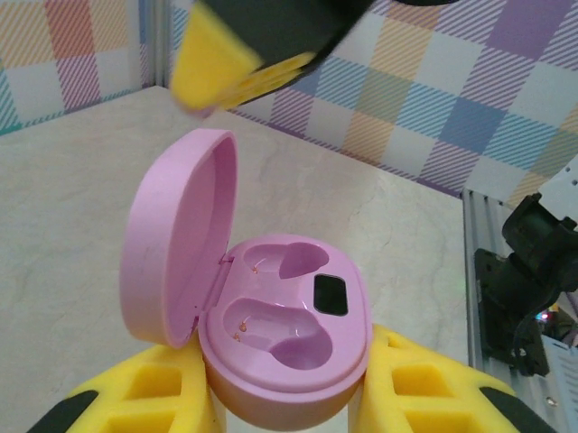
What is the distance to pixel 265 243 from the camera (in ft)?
0.349

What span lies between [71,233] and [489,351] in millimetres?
494

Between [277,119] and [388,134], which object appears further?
[277,119]

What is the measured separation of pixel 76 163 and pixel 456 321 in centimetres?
55.8

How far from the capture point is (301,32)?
14.6 centimetres

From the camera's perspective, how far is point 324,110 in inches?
29.64

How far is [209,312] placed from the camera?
7.8cm

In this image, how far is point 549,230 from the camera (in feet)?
1.212

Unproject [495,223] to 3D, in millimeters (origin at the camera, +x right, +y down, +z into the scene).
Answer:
(380, 10, 632)

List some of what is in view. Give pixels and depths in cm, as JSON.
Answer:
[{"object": "case", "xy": [284, 334], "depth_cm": 8.1}]

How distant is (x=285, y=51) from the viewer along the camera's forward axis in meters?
0.146

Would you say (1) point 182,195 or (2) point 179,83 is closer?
(1) point 182,195

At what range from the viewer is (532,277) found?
1.331 feet

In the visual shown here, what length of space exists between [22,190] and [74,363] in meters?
0.268

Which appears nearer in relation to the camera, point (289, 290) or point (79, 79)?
point (289, 290)

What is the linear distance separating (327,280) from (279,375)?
32mm

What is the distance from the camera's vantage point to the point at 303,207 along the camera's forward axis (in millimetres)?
549

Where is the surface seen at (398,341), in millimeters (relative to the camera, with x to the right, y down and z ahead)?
(25, 27, 78)
